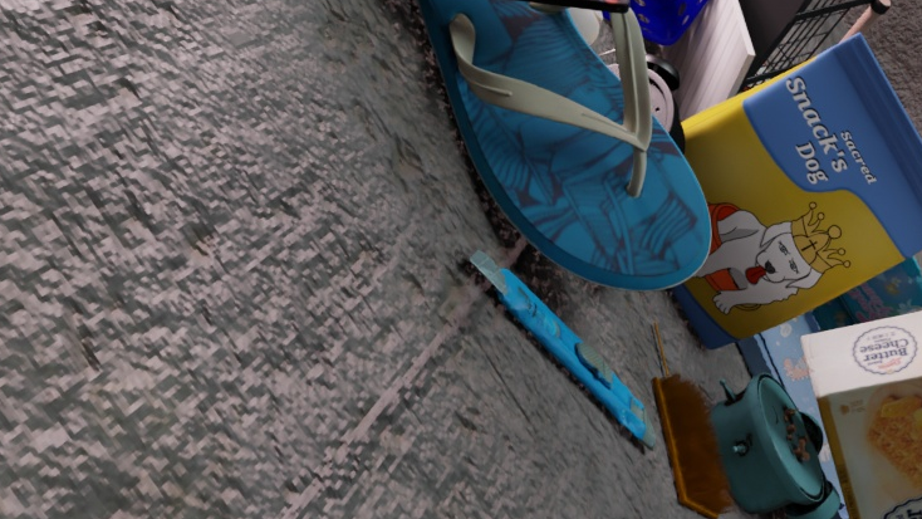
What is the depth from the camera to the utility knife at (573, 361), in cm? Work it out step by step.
Edge pixels: (472, 253), (655, 436)
True span across the view ≈ 14.1 cm
Span in pixels = √((655 - 472)² + (436 - 253)²) = 259 px
Focal length ≈ 1150 px
Distance from the camera = focal length · true span / span in pixels = 1150 · 14.1 / 259 = 62.6 cm
